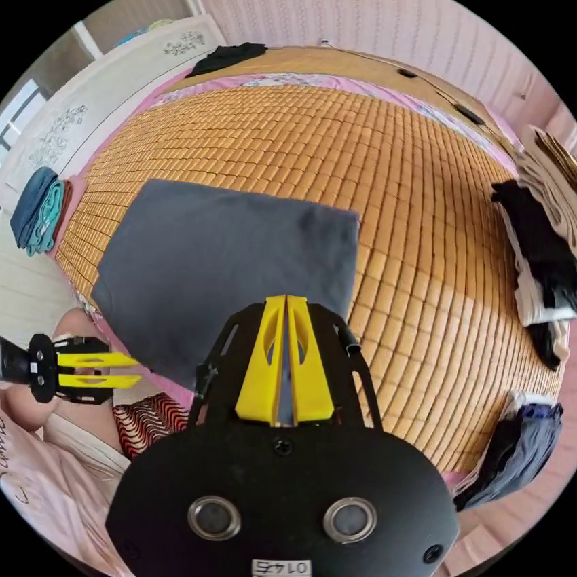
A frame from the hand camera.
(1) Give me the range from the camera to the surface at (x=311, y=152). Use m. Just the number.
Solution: 0.28
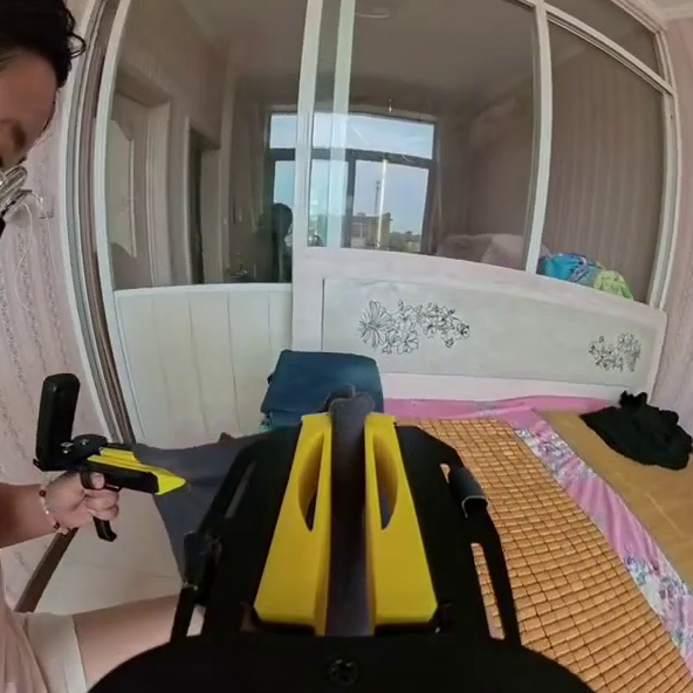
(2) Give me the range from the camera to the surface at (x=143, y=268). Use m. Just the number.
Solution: 1.23
